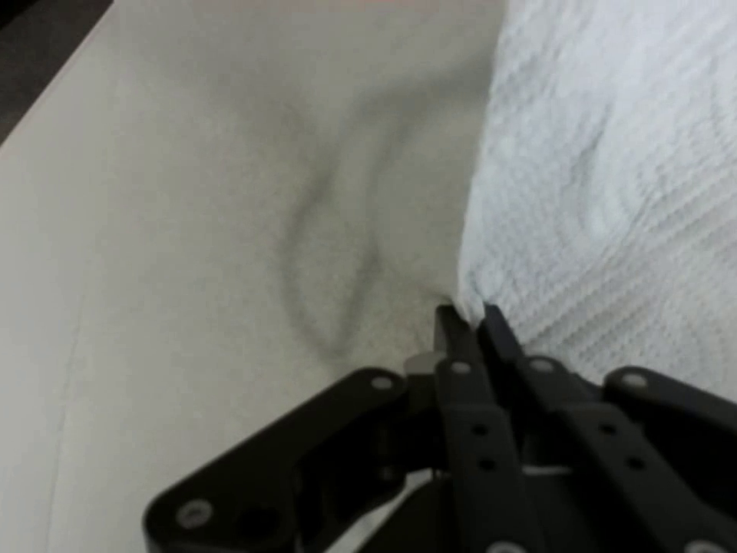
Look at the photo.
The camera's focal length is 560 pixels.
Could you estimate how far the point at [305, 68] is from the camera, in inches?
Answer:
about 7.7 inches
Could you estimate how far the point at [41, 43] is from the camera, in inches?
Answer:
about 35.1 inches
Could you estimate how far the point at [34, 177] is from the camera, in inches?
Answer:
about 8.1 inches
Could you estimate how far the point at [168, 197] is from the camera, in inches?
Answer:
about 8.4 inches
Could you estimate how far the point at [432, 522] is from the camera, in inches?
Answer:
about 3.3 inches
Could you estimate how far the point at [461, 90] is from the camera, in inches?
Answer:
about 6.9 inches
